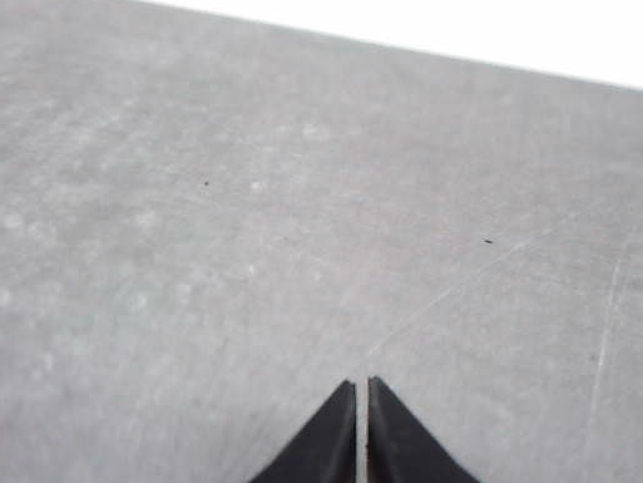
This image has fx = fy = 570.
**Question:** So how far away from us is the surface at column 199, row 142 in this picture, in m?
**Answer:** Roughly 0.498 metres from the viewpoint.

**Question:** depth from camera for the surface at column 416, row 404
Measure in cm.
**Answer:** 32.0 centimetres.

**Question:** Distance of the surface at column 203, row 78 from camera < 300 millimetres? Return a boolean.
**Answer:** false

